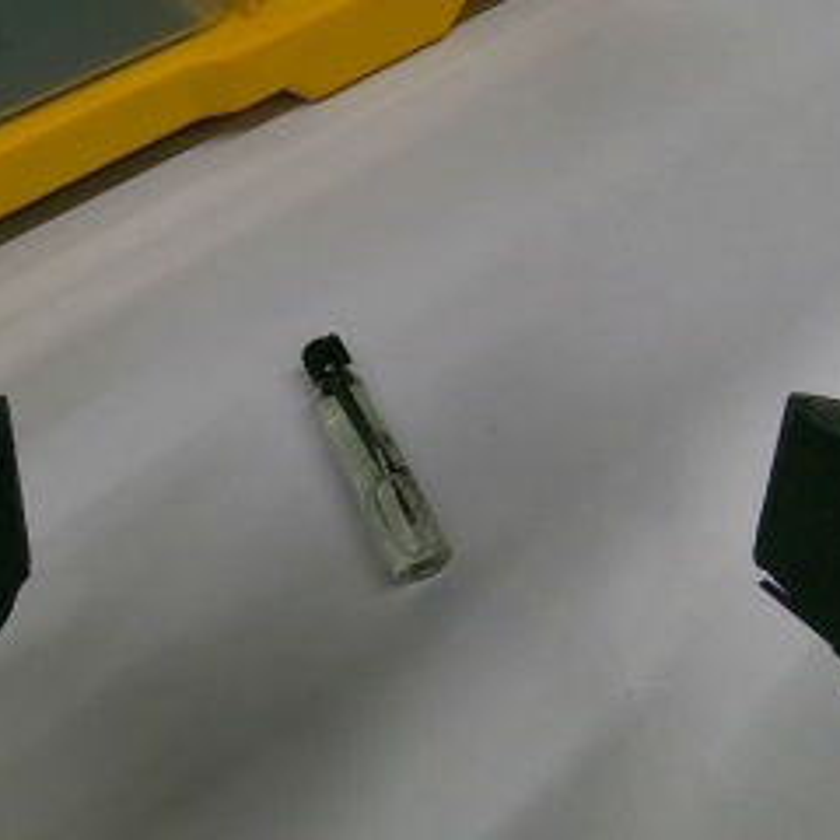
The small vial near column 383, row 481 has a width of 1 cm.
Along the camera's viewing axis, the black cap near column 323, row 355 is 15 cm out.
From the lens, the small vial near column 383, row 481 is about 14 cm away.
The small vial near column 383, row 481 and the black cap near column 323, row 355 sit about 3 cm from each other.
